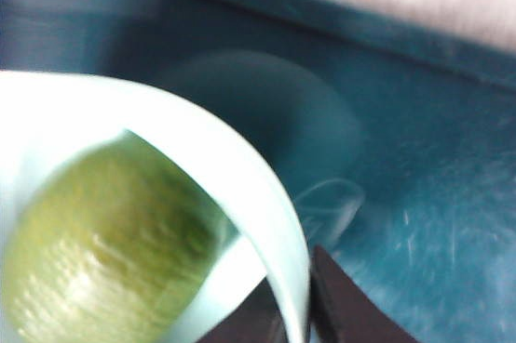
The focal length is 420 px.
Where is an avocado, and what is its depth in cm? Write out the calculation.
Location: (101, 264)
Opposite edges: (33, 198), (177, 317)
Size in the image = sqrt((177 - 33)^2 + (317 - 198)^2) = 187 px
True size ≈ 5.0 cm
Depth = focal length * true size / size in the image = 420 * 5.0 / 187 = 11.2 cm
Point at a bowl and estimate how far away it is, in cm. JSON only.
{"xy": [231, 170], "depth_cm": 10.3}
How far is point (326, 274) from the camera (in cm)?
10.1
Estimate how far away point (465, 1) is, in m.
0.131
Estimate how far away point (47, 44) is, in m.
0.161
